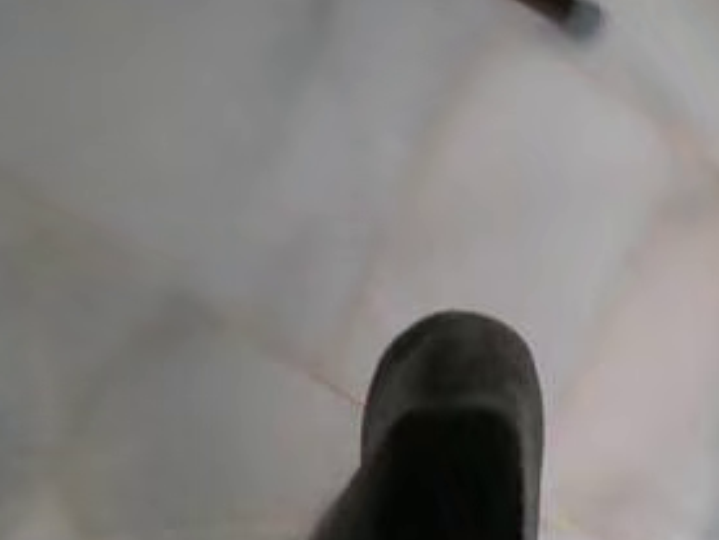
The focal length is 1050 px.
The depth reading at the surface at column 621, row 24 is 700 mm.
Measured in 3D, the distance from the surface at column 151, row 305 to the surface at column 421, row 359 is 596 mm.
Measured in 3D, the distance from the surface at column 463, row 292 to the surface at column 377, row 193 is 86 mm.
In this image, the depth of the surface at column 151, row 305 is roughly 676 mm.
